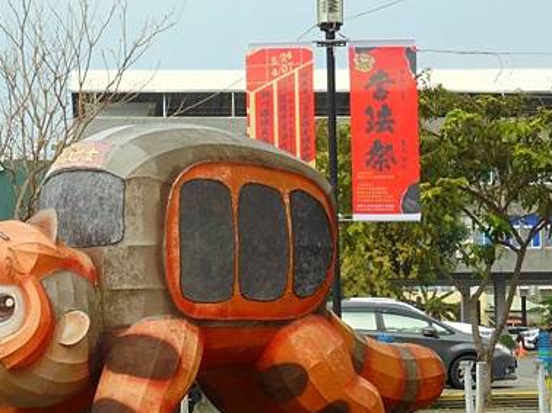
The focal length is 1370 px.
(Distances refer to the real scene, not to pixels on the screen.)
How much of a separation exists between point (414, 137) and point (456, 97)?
177 inches

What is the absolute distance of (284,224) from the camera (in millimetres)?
9008

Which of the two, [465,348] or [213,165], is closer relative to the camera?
[213,165]

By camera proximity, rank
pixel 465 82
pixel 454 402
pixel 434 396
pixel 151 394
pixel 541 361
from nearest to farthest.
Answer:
1. pixel 151 394
2. pixel 434 396
3. pixel 541 361
4. pixel 454 402
5. pixel 465 82

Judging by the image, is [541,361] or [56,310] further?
[541,361]

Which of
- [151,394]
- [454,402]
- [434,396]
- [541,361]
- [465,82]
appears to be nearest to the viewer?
[151,394]

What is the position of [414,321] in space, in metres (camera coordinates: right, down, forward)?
(2.38, 1.99, 23.73)

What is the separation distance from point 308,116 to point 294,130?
276 mm

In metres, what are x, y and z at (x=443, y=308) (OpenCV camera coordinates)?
(3.90, 2.39, 32.13)

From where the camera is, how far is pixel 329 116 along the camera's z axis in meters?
17.0

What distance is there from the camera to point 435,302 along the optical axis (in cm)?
2967

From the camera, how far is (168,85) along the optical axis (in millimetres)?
50608

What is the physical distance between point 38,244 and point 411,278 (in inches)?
1135

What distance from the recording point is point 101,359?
8285 millimetres

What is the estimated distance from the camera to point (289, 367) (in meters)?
8.83

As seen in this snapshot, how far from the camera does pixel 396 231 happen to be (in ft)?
99.6

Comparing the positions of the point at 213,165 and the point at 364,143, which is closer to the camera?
the point at 213,165

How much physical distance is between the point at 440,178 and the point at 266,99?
3793 mm

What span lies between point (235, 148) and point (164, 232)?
859mm

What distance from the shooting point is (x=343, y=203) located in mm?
30337

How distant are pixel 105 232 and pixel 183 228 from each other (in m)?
0.48

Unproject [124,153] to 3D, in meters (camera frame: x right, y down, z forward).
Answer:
(-0.95, -0.33, 8.56)

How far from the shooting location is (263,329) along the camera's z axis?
8826mm
